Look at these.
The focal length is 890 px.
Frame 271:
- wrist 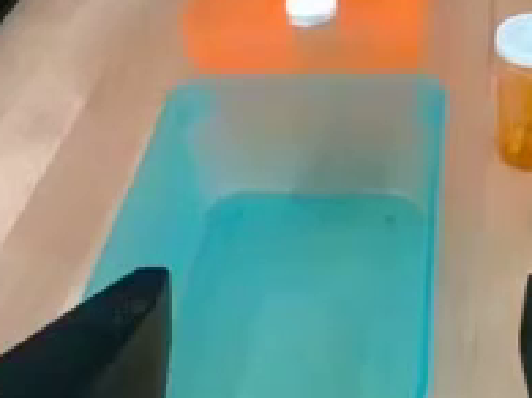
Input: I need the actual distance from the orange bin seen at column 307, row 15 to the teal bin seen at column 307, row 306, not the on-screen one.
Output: About 6.1 inches
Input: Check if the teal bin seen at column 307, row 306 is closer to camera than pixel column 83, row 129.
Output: Yes
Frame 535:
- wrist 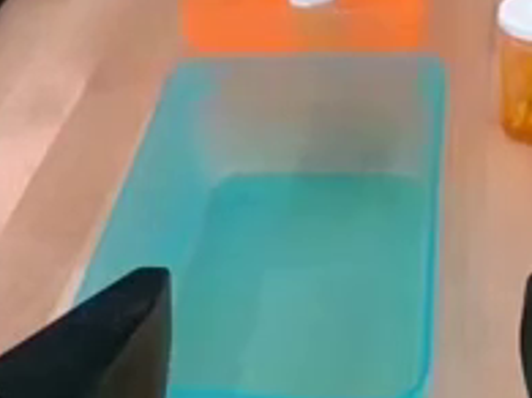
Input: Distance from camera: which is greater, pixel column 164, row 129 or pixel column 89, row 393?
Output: Pixel column 164, row 129
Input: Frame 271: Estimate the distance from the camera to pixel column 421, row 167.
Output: About 16.6 inches
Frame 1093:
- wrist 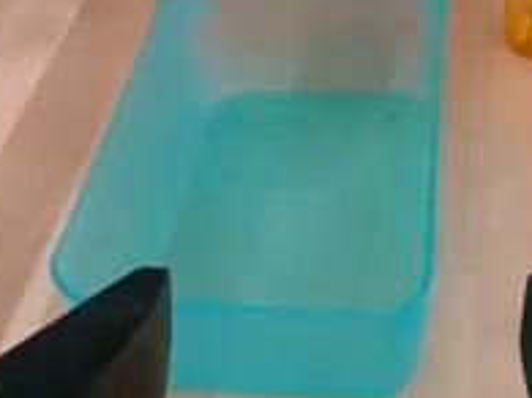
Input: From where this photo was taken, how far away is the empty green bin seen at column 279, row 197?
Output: About 15.4 inches
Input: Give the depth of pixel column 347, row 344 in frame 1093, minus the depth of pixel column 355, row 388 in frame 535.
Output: -2.8 inches
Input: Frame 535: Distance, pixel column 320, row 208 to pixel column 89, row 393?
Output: About 13.9 inches
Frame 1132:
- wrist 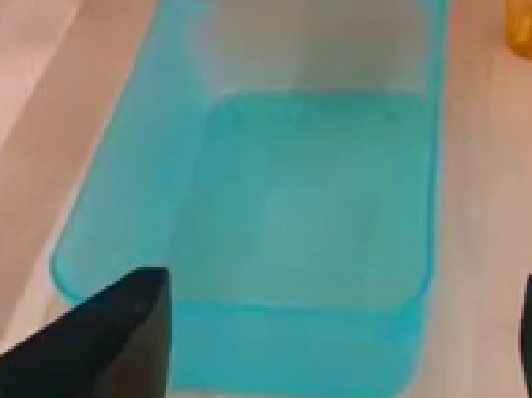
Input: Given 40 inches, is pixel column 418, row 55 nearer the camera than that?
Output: Yes
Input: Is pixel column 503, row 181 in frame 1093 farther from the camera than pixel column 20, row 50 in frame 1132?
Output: No
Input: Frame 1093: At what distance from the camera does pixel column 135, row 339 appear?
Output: About 3.5 inches
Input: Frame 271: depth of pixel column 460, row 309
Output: About 15.1 inches
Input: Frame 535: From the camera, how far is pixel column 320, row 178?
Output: About 17.4 inches
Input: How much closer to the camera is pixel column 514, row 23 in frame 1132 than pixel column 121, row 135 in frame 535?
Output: 2.8 inches
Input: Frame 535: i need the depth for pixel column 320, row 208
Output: About 16.8 inches
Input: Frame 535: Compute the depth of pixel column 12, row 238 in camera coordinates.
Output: About 17.5 inches
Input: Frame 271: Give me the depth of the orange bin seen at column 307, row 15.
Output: About 17.8 inches
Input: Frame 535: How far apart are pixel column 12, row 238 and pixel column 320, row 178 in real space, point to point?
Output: About 6.2 inches
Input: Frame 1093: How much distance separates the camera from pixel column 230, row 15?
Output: About 16.2 inches
